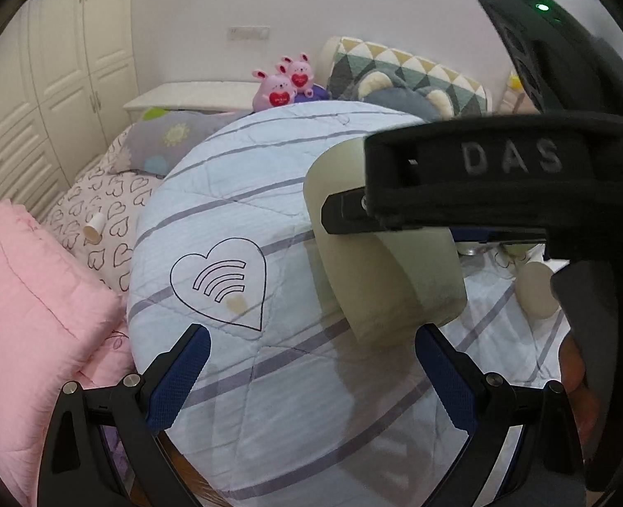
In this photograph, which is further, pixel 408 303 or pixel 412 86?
pixel 412 86

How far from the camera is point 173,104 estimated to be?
36.27 inches

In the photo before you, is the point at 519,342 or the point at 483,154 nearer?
the point at 483,154

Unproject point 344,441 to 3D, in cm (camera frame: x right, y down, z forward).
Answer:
(1.6, 9.3, 10.1)

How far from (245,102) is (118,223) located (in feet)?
2.293

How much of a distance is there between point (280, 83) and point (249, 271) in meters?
0.592

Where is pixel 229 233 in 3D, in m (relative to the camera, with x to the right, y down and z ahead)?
(-0.058, -0.014, 0.173)

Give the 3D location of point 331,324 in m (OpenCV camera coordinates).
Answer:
(0.012, 0.041, 0.142)

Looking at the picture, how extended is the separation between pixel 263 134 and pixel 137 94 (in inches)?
72.58

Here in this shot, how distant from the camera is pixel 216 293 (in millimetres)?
144

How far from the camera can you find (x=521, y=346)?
14.1 cm

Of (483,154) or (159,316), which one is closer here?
(483,154)

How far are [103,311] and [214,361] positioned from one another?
412mm

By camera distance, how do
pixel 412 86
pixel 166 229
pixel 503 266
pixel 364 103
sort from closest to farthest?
pixel 166 229 → pixel 503 266 → pixel 364 103 → pixel 412 86

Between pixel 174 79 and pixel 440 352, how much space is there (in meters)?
1.820

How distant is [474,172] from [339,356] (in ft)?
0.380

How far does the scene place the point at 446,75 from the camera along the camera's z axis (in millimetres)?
743

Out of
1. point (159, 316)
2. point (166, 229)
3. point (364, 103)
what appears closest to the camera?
point (159, 316)

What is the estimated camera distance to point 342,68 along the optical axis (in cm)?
80.2

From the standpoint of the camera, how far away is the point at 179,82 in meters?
1.154

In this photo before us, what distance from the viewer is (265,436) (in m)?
0.100

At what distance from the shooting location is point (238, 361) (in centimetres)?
12.3

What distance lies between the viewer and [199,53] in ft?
3.318
